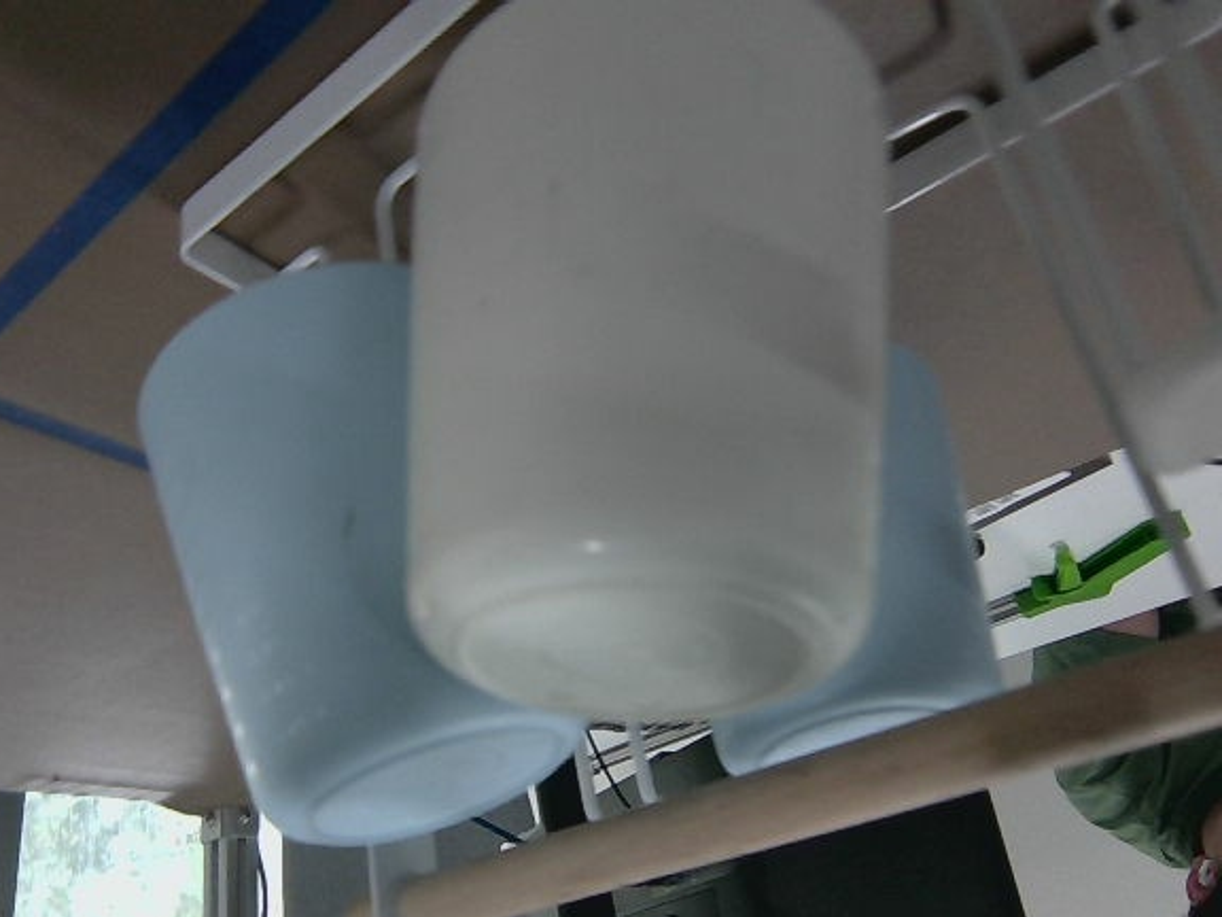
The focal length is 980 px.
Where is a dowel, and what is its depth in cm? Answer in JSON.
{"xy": [1159, 695], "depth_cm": 13.8}
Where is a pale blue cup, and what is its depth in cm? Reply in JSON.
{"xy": [272, 412], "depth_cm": 15.4}
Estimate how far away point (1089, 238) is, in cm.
30.6
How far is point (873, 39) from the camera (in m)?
0.237
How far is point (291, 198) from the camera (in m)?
0.254
